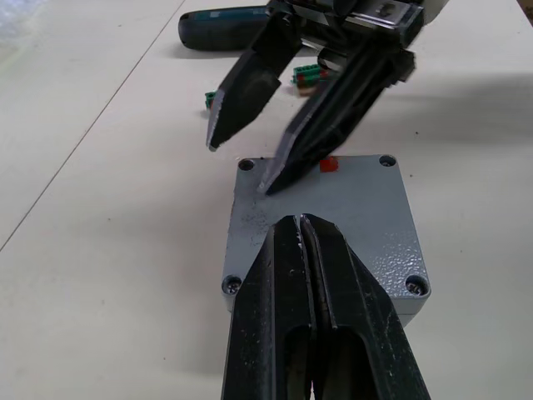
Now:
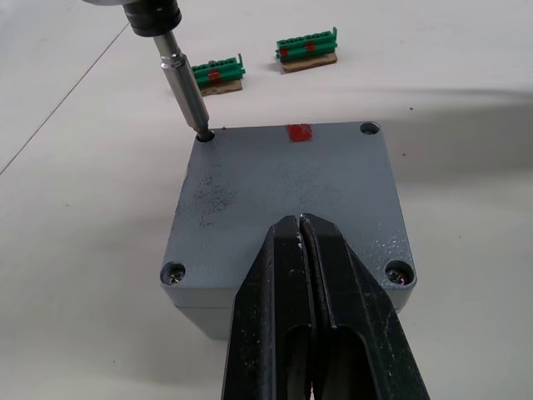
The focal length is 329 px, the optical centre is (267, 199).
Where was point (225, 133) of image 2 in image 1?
[263, 163]
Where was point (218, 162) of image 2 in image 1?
[261, 188]
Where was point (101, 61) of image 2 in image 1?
[129, 81]
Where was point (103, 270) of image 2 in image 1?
[148, 276]
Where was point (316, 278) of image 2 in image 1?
on the gripper
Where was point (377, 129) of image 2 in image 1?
[394, 161]
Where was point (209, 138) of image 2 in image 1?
[250, 167]
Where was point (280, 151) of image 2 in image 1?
[312, 179]
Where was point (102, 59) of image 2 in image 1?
[131, 80]
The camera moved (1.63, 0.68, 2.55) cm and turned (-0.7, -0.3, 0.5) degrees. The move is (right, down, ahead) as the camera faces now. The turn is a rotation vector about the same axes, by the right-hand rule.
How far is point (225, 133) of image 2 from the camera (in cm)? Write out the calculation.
Same point in image 1: (263, 163)
Lens distortion: small
With the camera's turn undone = (263, 163) rotated by (0.7, 0.3, -0.5) degrees = (264, 159)
Parallax in x = 264 - 225 = 39 px
Pixels from centre = 264 - 267 = -3 px
Depth = (focal length * move right - pixels from centre * move ahead) / parallax = (329 * 1.63 - (-3) * 2.55) / 39 = (536.27 - (-7.65)) / 39 = 543.92 / 39 = 13.9 cm
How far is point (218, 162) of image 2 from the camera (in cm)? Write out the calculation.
Same point in image 1: (261, 188)
Lens distortion: small
With the camera's turn undone = (261, 188) rotated by (0.7, 0.3, -0.5) degrees = (263, 184)
Parallax in x = 263 - 218 = 45 px
Pixels from centre = 263 - 267 = -4 px
Depth = (focal length * move right - pixels from centre * move ahead) / parallax = (329 * 1.63 - (-4) * 2.55) / 45 = (536.27 - (-10.2)) / 45 = 546.47 / 45 = 12.1 cm
